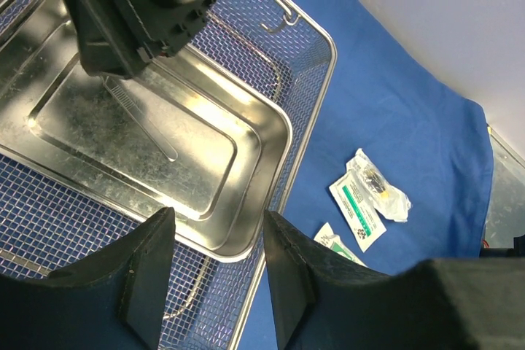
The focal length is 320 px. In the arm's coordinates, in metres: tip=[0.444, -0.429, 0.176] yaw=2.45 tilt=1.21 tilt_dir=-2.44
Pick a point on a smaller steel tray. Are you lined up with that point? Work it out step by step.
Smaller steel tray: pixel (39, 111)
Where the gripper would land if lowered vertically: (150, 240)
Offset right in the image ≈ -0.099 m
Offset up in the image ≈ 0.097 m
Image right, in the arm's axes = (cos(yaw), sin(yaw)) = (cos(2.45), sin(2.45)) = (-0.770, 0.638)
Image up, in the arm's axes = (-sin(yaw), cos(yaw)) = (-0.638, -0.770)
Move = offset right × image right + offset up × image up = -0.099 × (-0.770, 0.638) + 0.097 × (-0.638, -0.770) = (0.014, -0.138) m
Goal = tip + move = (0.444, -0.429) + (0.014, -0.138) = (0.458, -0.567) m
Length of the move = √(0.014² + (-0.138)²) = 0.139 m
Lined up (within 0.02 m)? 0.139 ≥ 0.02, so no
